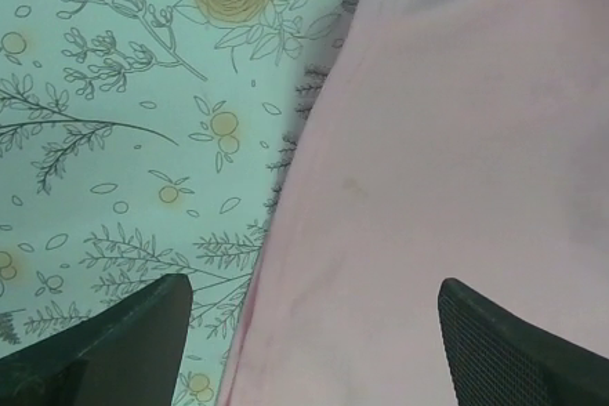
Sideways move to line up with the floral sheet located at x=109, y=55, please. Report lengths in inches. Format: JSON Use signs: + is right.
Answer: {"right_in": -3.5}
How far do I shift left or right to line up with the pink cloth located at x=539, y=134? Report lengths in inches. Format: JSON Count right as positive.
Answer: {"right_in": 5.1}
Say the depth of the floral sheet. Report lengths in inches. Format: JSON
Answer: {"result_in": 9.3}
